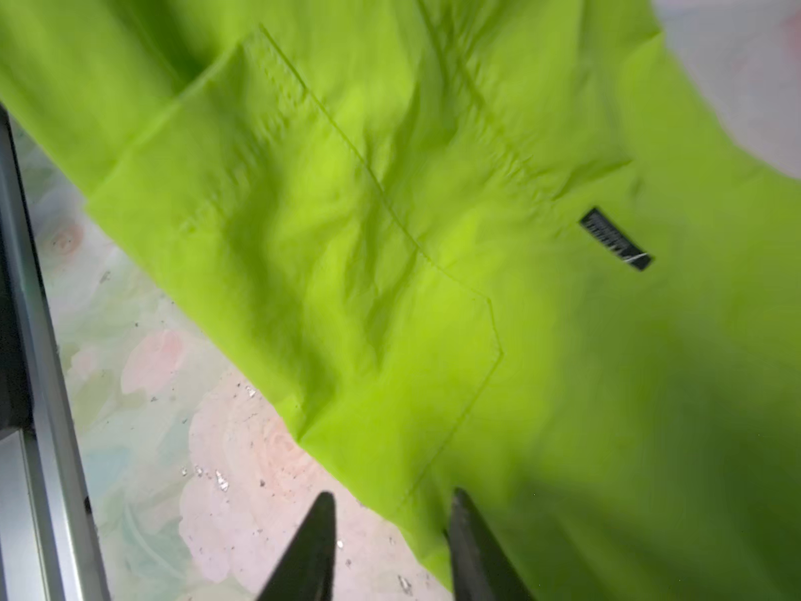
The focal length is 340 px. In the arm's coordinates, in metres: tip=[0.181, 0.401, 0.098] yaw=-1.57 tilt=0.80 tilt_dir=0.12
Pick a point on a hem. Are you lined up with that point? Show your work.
Hem: at (351, 477)
Where the gripper would land if lowered vertically: (400, 481)
Offset right in the image ~ -0.022 m
Offset up in the image ~ 0.002 m
Image right, in the arm's axes = (cos(yaw), sin(yaw)) = (cos(-1.57), sin(-1.57)) = (0.001, -1.000)
Image up, in the arm's axes = (-sin(yaw), cos(yaw)) = (1.000, 0.001)
Move = offset right * image right + offset up * image up = -0.022 * (0.001, -1.000) + 0.002 * (1.000, 0.001) = (0.002, 0.022) m
New position = tip + move = (0.181, 0.401) + (0.002, 0.022) = (0.183, 0.423) m
Length of the move = sqrt(0.002**2 + 0.022**2) = 0.022 m
Lined up (within 0.02 m)? 0.022 >= 0.02, so no
